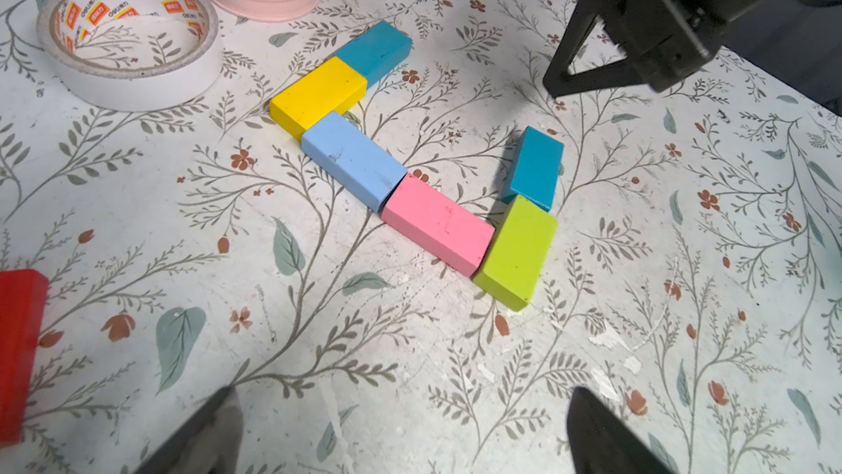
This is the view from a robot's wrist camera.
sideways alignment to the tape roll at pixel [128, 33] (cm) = left by 18.0
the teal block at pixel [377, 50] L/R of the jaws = left
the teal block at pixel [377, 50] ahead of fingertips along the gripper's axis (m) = 0.236
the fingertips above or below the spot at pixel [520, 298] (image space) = below
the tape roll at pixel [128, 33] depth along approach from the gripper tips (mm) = 211
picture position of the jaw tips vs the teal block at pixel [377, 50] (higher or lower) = lower
